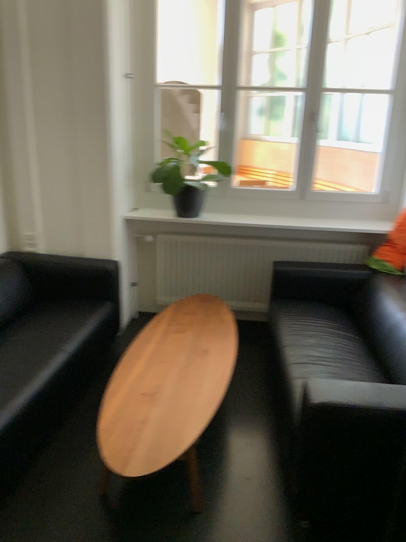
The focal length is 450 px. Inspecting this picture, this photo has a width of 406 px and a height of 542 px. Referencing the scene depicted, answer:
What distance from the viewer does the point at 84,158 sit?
3.07 meters

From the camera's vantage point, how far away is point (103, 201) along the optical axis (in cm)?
314

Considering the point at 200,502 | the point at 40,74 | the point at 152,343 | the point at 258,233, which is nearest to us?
the point at 200,502

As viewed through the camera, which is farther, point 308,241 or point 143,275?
point 143,275

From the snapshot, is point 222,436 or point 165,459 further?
point 222,436

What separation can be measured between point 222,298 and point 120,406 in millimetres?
1770

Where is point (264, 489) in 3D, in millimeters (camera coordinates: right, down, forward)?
(283, 1017, 2055)

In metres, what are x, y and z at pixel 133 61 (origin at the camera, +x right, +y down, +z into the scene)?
(-0.52, -1.54, 3.42)

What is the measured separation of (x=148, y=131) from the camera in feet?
12.0

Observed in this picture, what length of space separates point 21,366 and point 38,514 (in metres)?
0.66

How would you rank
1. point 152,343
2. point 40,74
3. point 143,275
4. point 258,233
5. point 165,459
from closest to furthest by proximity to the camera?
point 165,459
point 152,343
point 40,74
point 258,233
point 143,275

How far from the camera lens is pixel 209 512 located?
193 cm

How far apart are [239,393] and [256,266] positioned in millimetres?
1101

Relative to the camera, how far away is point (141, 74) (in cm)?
348

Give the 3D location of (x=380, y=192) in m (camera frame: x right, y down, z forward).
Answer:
(1.35, -0.55, 3.43)

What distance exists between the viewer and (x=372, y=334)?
2559mm

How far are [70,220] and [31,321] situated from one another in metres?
0.84

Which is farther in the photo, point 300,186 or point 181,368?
point 300,186

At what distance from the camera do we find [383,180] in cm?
341

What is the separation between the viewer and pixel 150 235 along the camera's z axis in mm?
3570

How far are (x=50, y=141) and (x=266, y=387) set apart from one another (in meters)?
2.16

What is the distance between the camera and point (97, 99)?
294 cm

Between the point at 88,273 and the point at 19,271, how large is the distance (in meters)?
0.44
